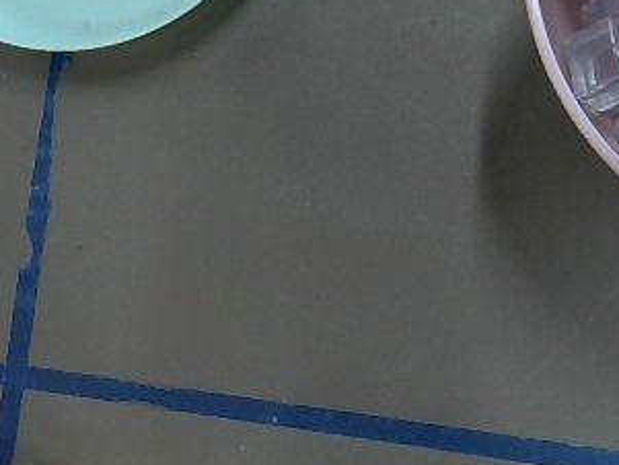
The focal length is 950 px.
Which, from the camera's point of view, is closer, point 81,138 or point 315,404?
point 315,404

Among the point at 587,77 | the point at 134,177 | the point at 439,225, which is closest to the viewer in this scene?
the point at 587,77

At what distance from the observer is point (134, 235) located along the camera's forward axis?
1.315 ft

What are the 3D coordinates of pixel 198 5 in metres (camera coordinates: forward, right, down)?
(0.393, -0.045, -0.093)

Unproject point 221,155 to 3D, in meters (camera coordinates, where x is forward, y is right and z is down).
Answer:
(0.397, -0.037, -0.032)

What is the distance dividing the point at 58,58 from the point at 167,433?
0.544 feet

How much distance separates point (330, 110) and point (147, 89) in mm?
79

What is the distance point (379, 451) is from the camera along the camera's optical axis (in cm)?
37.7

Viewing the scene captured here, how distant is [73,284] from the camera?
40.4 cm

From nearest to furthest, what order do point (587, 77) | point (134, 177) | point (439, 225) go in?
point (587, 77), point (439, 225), point (134, 177)

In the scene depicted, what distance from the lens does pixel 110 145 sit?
40.6 cm

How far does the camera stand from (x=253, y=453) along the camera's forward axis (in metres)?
0.385

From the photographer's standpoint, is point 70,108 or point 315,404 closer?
point 315,404

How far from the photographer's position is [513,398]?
14.52 inches

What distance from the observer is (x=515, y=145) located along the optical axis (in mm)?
375

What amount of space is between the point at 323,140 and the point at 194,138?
55 millimetres

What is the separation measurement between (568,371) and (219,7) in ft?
0.677

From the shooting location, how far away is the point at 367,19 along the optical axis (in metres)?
0.390

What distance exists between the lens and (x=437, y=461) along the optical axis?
14.66 inches

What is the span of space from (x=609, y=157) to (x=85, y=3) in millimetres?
236

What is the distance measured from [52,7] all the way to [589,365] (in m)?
0.266

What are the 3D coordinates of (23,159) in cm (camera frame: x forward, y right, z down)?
(41.2, -12.2, -3.1)

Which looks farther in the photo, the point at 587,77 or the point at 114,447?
the point at 114,447
